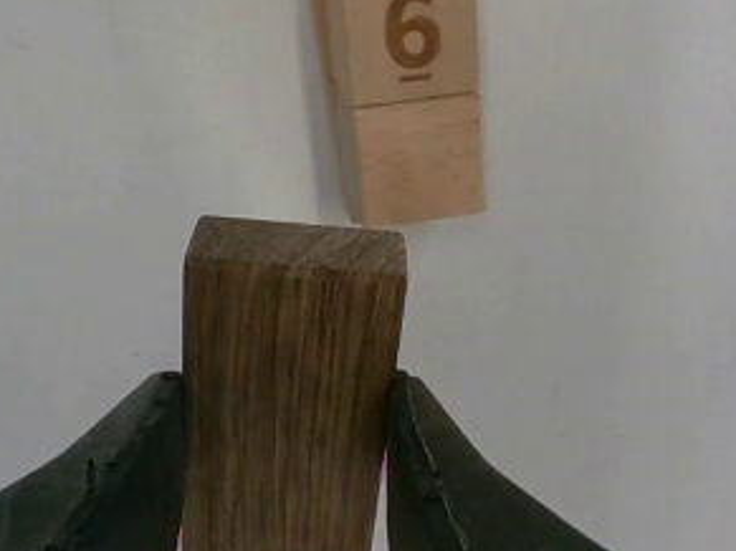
So how far away from us is pixel (21,420) in this picture? Tell me briefly. -> Around 290 mm.
Quick one: depth of pixel (418,511)? Tell me briefly. -> Roughly 96 mm.
How far does the camera sit from pixel (476,549)? Tell me briefly. -> 83 mm.
what is distance between pixel (155,137) and pixel (418,511)
Answer in a sentence. -> The distance is about 186 mm.
How far is pixel (517,160) from me, looking through this camera? Answer in a sentence. -> It's about 282 mm away.
